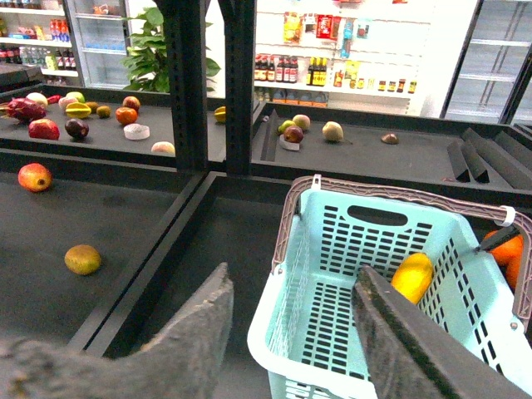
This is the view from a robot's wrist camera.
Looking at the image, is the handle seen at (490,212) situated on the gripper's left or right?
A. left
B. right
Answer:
B.
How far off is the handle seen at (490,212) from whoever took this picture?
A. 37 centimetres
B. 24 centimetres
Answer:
A.
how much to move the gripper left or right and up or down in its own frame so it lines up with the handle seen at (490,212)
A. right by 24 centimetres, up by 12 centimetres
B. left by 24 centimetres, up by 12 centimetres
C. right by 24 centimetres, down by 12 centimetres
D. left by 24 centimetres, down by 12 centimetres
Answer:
C.
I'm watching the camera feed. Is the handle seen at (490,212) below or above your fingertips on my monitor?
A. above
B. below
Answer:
A.
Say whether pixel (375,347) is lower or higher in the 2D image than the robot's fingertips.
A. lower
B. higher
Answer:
A.
